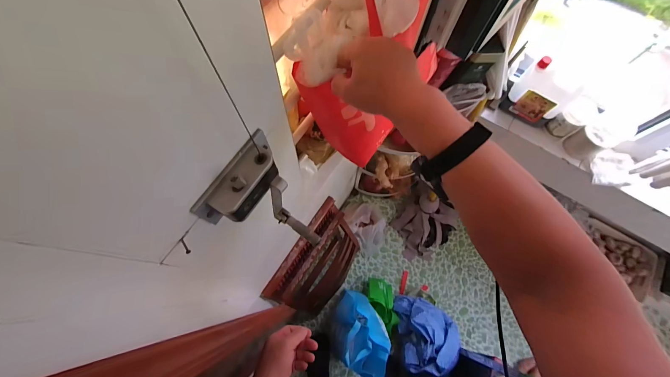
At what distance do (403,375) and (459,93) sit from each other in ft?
3.644

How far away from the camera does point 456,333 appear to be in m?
1.207

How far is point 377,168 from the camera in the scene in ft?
4.073

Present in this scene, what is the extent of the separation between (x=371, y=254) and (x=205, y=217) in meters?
1.165

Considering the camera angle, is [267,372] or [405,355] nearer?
[267,372]

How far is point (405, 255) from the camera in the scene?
1.465 m

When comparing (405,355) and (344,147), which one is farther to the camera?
(405,355)

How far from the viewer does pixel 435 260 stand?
4.775ft

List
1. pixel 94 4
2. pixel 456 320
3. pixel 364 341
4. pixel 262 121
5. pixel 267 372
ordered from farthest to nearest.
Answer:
pixel 456 320 > pixel 364 341 > pixel 267 372 > pixel 262 121 > pixel 94 4

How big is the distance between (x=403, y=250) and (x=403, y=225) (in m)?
0.128

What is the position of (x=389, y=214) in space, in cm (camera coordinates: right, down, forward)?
(28.3, 13.3, 153.0)

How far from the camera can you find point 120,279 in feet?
1.133

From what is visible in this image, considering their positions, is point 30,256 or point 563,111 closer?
point 30,256

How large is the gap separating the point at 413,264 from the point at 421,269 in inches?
1.82

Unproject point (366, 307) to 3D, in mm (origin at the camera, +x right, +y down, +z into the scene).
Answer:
(119, 442, 1098)

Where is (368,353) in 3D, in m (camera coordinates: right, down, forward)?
(0.115, 0.564, 1.009)

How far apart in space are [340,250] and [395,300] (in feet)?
1.097

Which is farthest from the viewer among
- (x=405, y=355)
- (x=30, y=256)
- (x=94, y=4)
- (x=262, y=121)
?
(x=405, y=355)

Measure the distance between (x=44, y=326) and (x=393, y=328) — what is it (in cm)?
124.8

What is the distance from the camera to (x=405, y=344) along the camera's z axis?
4.040ft

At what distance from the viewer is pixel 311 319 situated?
1324mm

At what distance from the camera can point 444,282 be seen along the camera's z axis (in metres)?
1.425

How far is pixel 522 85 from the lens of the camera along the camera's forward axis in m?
0.918
